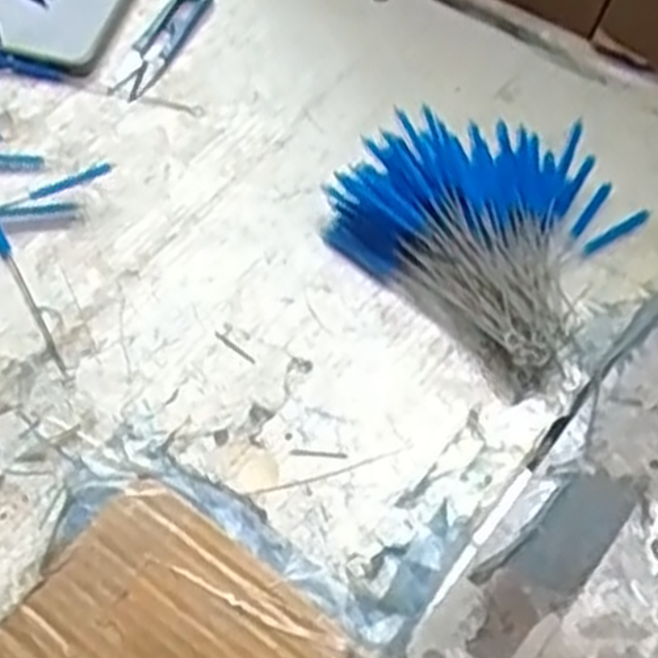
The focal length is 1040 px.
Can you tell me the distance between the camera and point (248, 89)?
23.73 inches

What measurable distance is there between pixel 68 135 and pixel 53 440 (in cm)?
19.3

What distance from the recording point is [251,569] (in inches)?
16.84

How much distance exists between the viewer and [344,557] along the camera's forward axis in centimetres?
43.9

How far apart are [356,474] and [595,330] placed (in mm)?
143

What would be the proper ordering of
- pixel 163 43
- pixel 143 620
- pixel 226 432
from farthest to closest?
pixel 163 43 → pixel 226 432 → pixel 143 620

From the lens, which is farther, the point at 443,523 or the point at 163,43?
the point at 163,43

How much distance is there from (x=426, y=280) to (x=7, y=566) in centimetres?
24.0

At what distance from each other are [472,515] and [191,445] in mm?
126

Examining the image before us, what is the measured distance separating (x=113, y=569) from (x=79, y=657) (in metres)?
0.038

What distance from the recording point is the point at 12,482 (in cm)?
44.7

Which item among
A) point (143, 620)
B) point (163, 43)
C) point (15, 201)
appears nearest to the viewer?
point (143, 620)

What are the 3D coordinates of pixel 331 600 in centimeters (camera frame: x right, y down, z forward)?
(0.1, 11.1, 42.4)

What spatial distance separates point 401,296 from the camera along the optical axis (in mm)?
525

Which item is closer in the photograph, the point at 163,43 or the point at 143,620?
the point at 143,620

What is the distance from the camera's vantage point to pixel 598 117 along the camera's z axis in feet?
1.989

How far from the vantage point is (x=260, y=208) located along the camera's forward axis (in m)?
0.551

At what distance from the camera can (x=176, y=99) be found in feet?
1.957

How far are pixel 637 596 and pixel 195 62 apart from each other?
0.381 metres

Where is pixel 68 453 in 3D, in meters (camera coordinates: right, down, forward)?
(-0.116, 0.056, 0.455)

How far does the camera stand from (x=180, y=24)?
62.9 centimetres

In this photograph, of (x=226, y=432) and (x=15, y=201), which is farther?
(x=15, y=201)

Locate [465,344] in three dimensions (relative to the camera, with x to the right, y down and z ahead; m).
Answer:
(0.064, 0.008, 0.509)
